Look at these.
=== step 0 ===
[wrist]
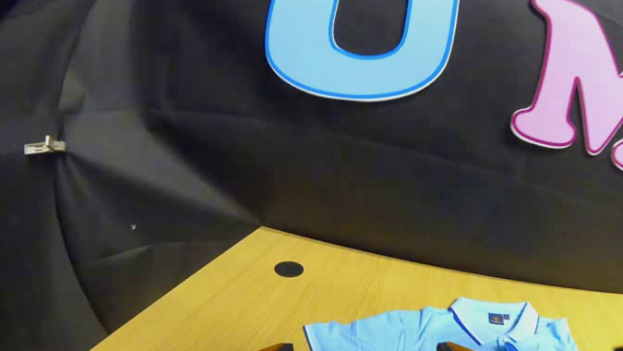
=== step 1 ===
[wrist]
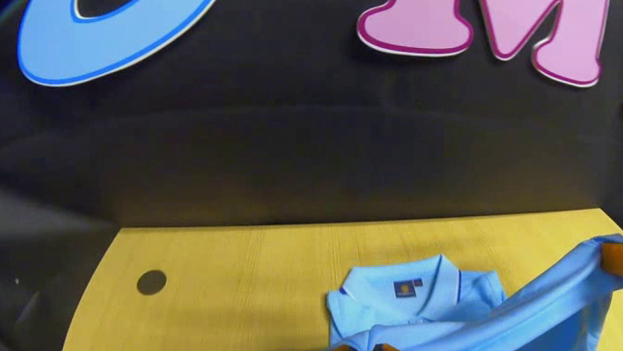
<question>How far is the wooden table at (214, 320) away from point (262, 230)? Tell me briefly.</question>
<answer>Roughly 191 mm.</answer>
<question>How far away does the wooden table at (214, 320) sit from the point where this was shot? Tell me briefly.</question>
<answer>It's 322 mm away.</answer>
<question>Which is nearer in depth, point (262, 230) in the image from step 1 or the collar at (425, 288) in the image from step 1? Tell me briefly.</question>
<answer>The collar at (425, 288) in the image from step 1.</answer>
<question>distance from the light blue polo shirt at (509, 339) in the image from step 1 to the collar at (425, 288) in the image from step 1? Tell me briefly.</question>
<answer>I'd say 258 mm.</answer>
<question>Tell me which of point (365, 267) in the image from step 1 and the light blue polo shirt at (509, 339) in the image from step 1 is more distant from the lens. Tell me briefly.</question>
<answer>I think point (365, 267) in the image from step 1.</answer>
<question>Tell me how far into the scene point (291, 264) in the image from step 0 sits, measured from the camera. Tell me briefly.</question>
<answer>It's 515 mm away.</answer>
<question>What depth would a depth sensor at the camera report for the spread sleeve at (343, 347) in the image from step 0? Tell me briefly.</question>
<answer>Close to 317 mm.</answer>
